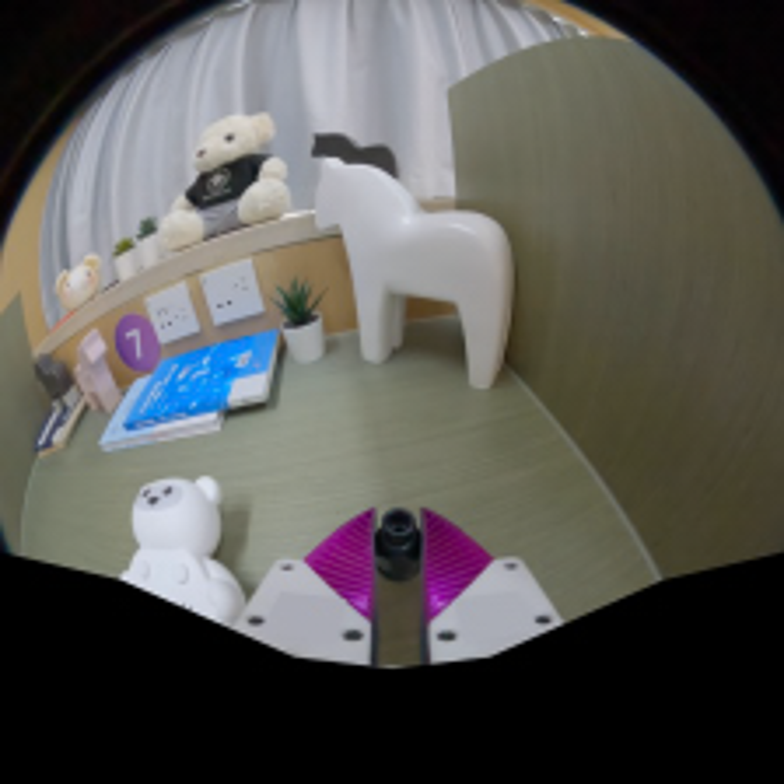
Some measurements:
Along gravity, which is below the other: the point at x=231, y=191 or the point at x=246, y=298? The point at x=246, y=298 is lower.
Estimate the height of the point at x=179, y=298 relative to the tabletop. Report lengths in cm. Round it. It's 13 centimetres up.
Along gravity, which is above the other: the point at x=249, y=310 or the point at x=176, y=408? The point at x=249, y=310 is higher.
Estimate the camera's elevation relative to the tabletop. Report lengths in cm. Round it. The camera is at 21 centimetres.
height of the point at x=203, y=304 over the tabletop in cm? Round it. It's 10 centimetres up.
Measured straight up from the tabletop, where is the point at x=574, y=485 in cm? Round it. It's 0 centimetres up.
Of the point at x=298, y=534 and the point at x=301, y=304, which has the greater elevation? The point at x=301, y=304 is higher.
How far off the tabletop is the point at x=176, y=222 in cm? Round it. It's 25 centimetres up.
